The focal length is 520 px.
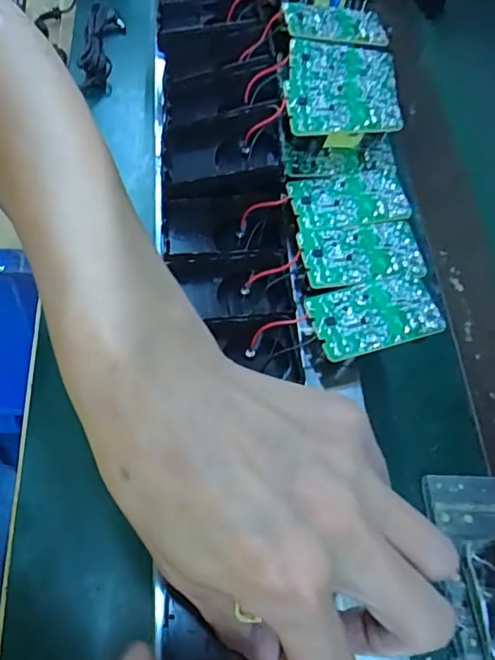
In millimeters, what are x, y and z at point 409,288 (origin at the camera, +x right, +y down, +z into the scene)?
(79, -16, 298)

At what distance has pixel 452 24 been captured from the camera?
0.60 metres

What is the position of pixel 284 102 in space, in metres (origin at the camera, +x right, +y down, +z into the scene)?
(0.015, -0.122, 0.326)

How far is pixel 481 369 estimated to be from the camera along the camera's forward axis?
1.280ft

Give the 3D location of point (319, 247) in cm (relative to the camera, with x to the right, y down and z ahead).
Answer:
(3.4, -4.0, 30.5)

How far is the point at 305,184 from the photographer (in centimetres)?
33.0

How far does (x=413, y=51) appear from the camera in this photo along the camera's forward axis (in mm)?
583

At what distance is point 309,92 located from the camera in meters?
0.33

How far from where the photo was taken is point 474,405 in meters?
0.37

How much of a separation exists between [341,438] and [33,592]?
206mm

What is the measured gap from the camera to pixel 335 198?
1.074 ft

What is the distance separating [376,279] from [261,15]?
0.688 feet

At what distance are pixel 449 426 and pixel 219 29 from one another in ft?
0.98

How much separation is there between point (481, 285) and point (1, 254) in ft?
1.21

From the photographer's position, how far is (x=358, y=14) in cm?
38.7

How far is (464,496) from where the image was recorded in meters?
0.33

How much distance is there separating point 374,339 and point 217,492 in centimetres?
15.0
